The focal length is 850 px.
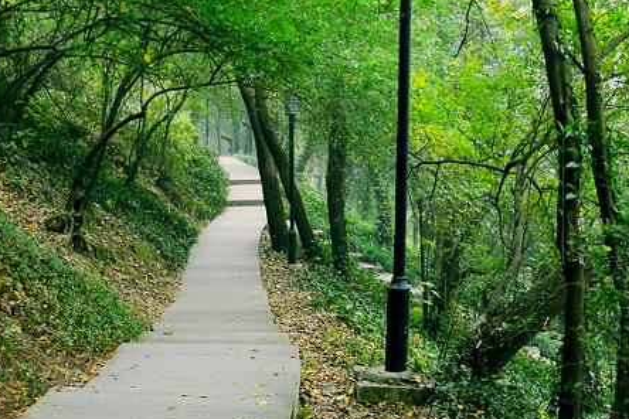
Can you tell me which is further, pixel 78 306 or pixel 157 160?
pixel 157 160

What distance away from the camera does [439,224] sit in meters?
16.1

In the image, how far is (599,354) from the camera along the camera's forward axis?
7.98 m

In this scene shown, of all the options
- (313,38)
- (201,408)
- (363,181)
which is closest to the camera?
(201,408)

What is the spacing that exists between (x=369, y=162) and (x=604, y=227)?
1400 centimetres

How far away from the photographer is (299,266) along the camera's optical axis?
68.2ft

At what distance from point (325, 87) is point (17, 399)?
35.3 feet

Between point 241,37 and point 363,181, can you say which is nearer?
point 241,37

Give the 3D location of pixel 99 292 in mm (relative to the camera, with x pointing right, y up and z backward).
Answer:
(-3080, -1181, -12125)

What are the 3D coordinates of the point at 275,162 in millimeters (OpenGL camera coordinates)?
(-941, 1139, -20219)

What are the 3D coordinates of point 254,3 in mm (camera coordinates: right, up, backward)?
(-837, 2855, -11621)

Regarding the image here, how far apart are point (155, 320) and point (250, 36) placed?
5.00 m

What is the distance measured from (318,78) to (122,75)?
158 inches

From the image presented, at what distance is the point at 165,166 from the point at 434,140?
1405 cm

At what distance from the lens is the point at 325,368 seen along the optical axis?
391 inches

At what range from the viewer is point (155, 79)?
16.9 meters

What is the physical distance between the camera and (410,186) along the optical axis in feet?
54.8

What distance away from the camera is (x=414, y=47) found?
62.3ft

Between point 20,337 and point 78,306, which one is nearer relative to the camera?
point 20,337

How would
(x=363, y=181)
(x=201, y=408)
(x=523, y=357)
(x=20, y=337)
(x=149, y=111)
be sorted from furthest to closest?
(x=363, y=181), (x=149, y=111), (x=523, y=357), (x=20, y=337), (x=201, y=408)

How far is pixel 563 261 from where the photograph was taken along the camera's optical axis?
6976 mm

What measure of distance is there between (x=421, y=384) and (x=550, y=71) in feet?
9.94

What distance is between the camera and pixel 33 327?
8.95m
